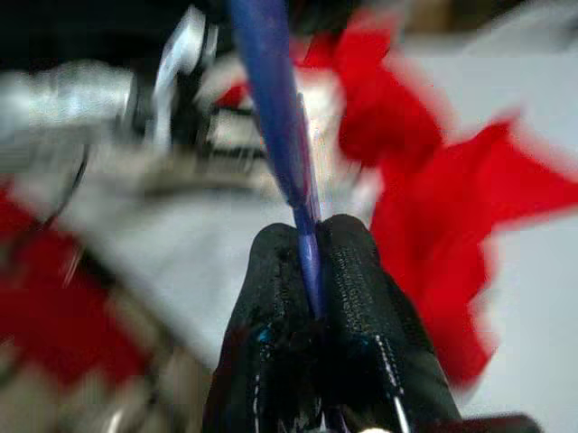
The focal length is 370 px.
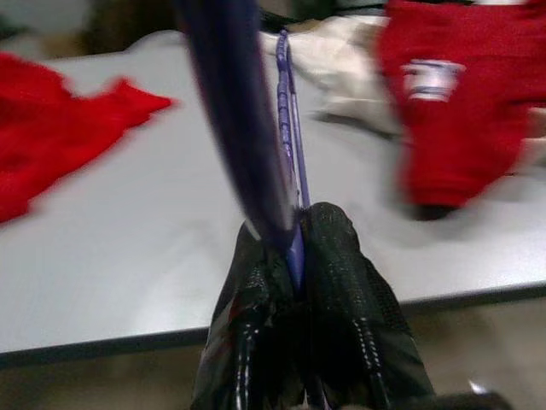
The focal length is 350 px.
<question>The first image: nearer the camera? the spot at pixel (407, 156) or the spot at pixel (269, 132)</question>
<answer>the spot at pixel (269, 132)</answer>
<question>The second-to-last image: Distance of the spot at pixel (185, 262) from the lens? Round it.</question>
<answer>14 inches</answer>
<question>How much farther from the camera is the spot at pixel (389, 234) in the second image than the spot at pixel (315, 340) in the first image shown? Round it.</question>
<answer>7 inches</answer>
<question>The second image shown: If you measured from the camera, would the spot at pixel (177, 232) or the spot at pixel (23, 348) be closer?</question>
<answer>the spot at pixel (23, 348)</answer>
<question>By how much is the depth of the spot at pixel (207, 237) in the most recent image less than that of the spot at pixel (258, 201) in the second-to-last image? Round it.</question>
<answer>6 inches</answer>
